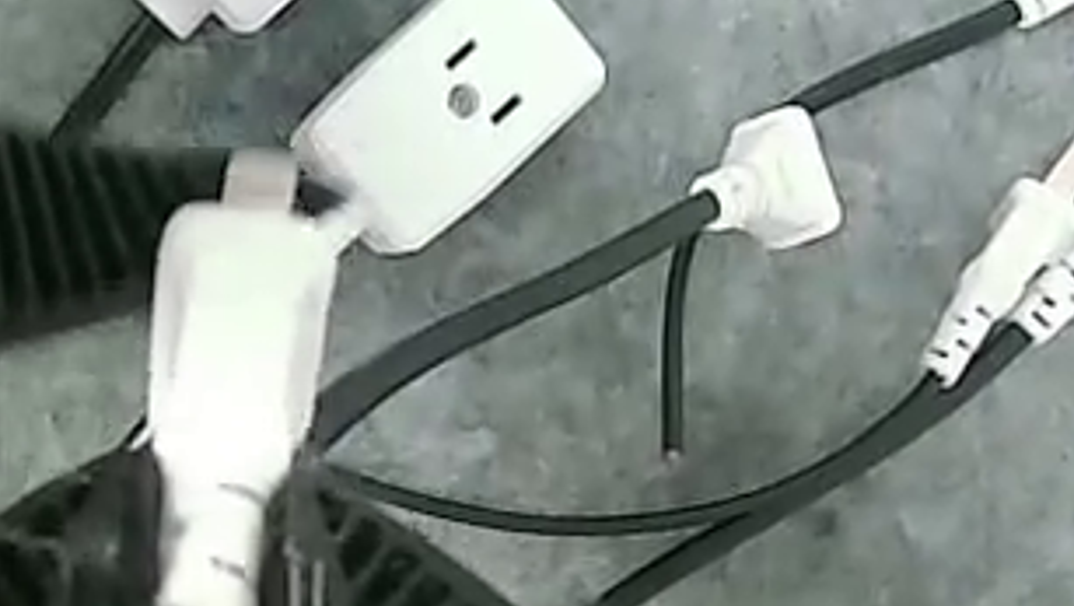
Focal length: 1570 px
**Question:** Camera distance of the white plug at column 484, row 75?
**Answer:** 0.260 m.

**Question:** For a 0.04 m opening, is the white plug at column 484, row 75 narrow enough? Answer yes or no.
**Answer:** Yes.

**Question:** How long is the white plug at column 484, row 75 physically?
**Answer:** 0.048 m.

